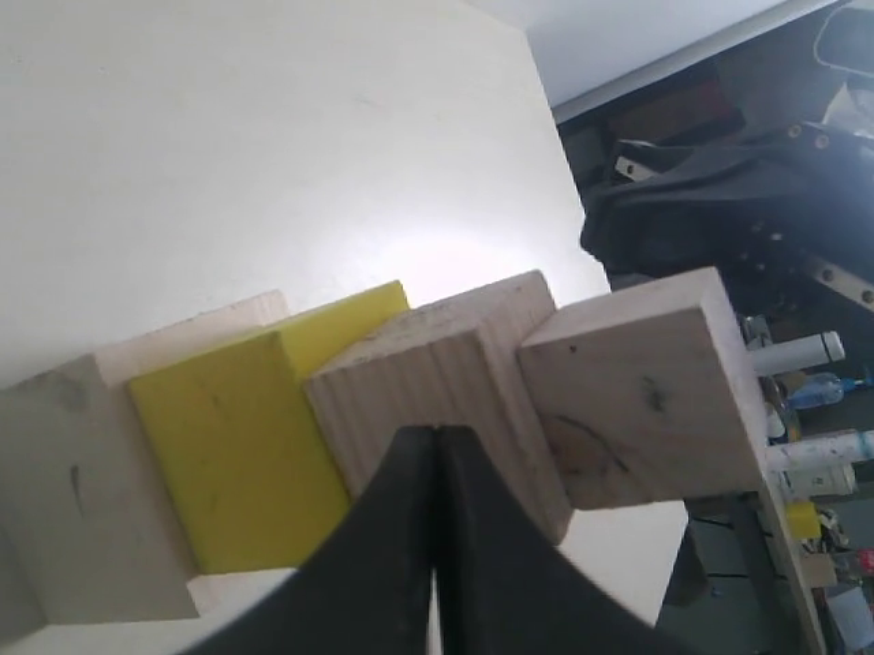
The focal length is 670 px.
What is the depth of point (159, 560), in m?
0.192
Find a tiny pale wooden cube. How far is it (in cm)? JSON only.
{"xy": [441, 365], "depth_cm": 14.4}
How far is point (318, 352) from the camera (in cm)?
17.1
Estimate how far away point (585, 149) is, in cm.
332.4
